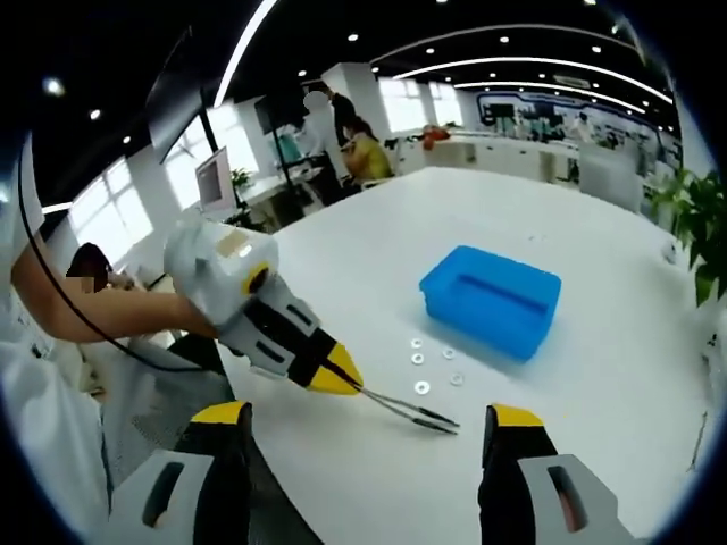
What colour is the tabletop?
The tabletop is white.

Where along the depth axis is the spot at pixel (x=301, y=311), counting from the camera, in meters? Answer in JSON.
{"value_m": 0.209}

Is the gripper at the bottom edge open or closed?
Open.

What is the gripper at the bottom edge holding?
Nothing.

